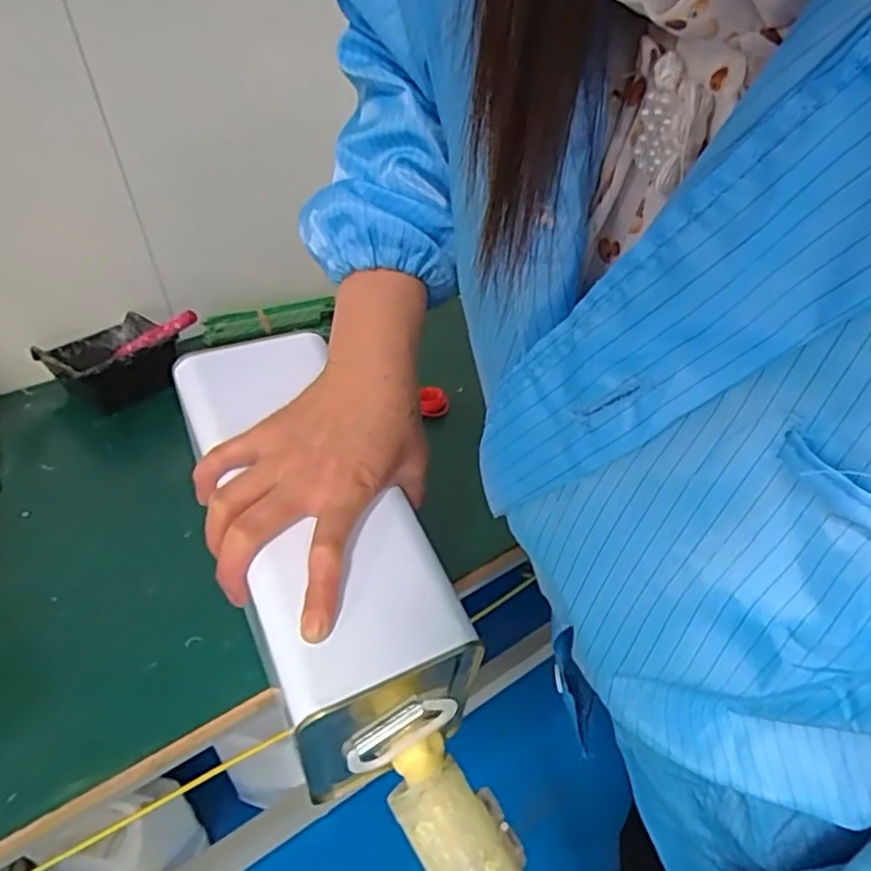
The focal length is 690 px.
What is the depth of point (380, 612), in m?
0.393
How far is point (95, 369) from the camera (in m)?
0.804
